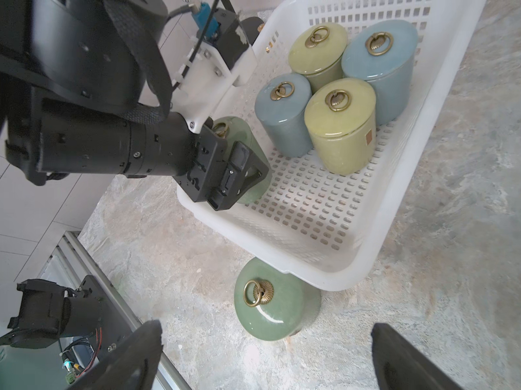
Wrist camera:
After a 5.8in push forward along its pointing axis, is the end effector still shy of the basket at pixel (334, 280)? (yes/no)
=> no
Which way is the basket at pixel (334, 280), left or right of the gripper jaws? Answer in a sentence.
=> Measured against the claw, the basket at pixel (334, 280) lies right.
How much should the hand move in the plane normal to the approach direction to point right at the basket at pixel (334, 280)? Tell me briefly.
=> It's 2.2in right and 1.9in down.
